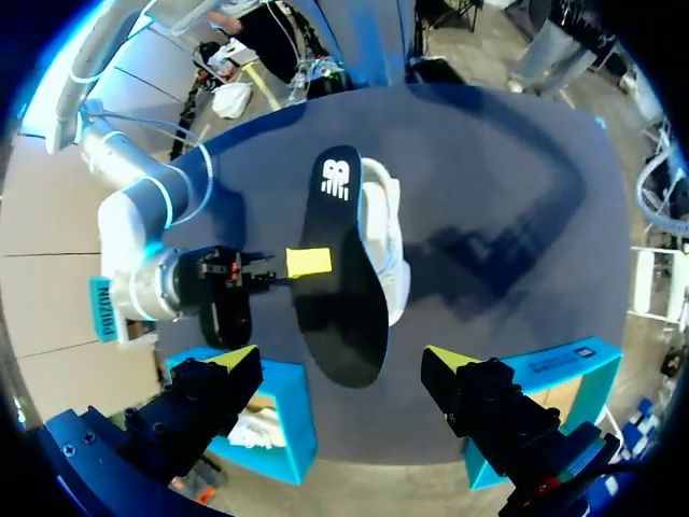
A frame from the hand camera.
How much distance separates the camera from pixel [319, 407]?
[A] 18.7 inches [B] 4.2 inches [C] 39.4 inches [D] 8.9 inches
A
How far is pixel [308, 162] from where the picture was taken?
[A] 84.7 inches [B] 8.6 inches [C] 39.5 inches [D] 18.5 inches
D
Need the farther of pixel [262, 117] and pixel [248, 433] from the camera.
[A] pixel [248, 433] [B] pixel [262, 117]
B
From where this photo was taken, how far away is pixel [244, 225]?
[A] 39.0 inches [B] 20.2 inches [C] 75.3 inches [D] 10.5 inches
B
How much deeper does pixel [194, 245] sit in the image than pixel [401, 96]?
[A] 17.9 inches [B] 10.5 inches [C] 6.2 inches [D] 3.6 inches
C
